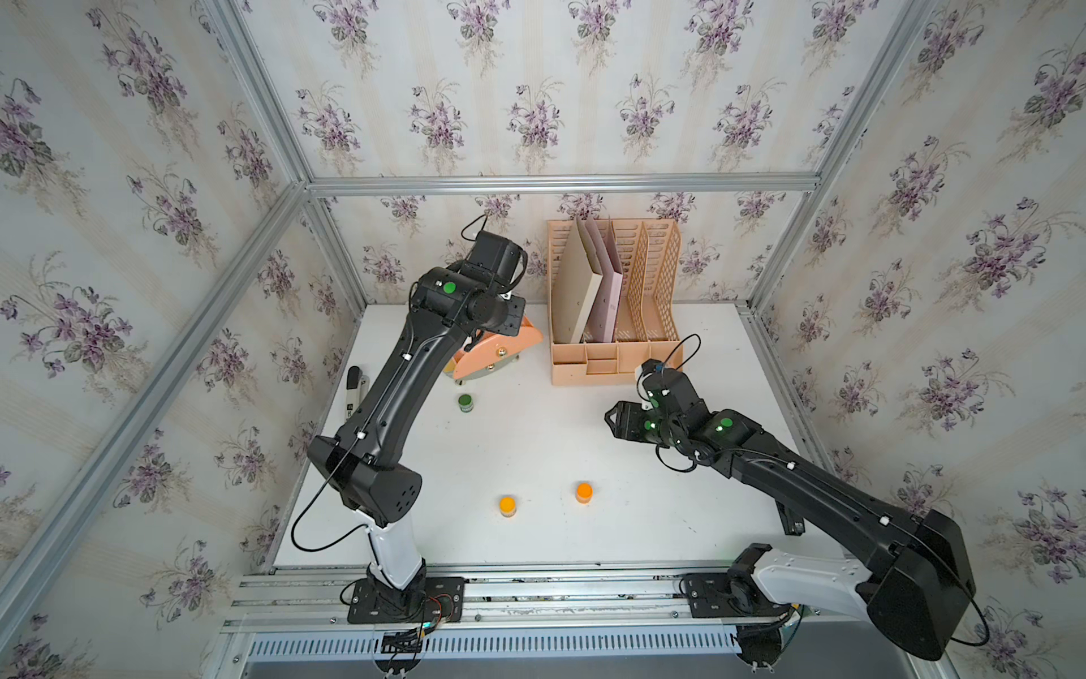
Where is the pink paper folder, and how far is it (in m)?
(601, 327), 1.020 m
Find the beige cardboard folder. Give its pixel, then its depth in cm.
(570, 305), 105.0 cm
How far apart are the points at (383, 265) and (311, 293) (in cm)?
21.7
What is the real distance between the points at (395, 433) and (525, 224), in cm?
71.0
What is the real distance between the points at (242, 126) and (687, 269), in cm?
108.4
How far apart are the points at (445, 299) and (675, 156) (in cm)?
73.2
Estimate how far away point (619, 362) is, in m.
1.02
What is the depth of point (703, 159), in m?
0.96
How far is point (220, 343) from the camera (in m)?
0.74
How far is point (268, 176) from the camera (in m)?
0.86
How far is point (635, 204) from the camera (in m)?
1.04
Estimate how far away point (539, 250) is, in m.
1.15
